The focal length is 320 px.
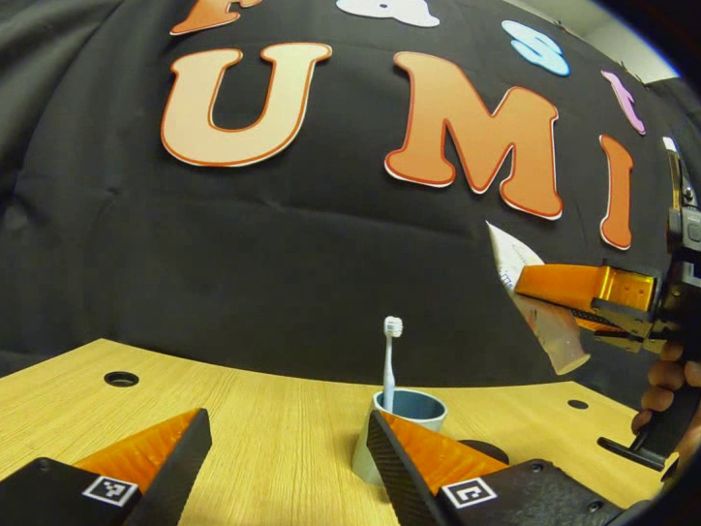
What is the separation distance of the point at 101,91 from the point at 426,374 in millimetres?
962

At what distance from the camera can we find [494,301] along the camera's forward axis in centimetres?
56.2

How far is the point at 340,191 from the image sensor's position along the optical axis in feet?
1.664

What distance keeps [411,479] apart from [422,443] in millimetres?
27

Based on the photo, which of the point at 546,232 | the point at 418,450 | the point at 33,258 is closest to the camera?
the point at 418,450

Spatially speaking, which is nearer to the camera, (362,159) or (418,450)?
(418,450)

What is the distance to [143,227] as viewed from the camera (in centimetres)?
47.0

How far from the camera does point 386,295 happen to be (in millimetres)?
536

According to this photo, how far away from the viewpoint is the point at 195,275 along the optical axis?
492 mm

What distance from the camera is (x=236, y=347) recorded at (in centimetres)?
51.3

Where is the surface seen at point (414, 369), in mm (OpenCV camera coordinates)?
(132, 228, 558)

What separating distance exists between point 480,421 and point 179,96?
2.817 feet

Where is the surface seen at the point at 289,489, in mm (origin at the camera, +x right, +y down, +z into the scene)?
(-46, 253, 224)

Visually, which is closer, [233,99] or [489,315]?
[233,99]

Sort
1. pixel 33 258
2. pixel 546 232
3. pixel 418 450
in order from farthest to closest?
pixel 546 232 → pixel 33 258 → pixel 418 450

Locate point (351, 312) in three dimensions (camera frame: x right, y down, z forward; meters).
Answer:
(0.004, 0.097, 0.533)

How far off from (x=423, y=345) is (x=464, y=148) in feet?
1.359

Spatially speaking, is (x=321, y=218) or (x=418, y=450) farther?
(x=321, y=218)

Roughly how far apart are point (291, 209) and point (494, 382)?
578 mm

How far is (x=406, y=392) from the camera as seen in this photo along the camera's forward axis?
308mm

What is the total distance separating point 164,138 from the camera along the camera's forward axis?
1.513ft

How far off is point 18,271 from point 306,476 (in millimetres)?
636

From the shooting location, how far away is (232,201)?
0.490 m
